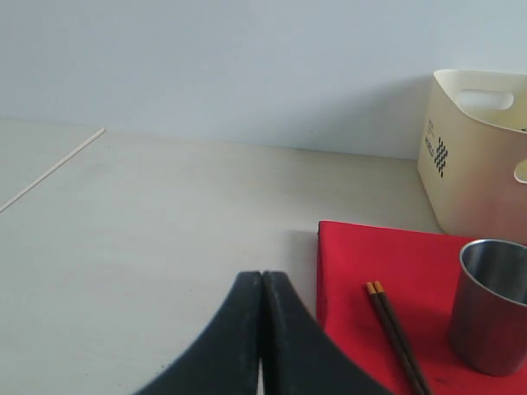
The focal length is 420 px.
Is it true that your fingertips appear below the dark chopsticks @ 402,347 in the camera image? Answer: No.
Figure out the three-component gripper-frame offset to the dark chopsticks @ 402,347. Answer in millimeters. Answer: Right: 108 millimetres, down: 160 millimetres, forward: 167 millimetres.
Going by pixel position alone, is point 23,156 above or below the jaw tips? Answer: Above.
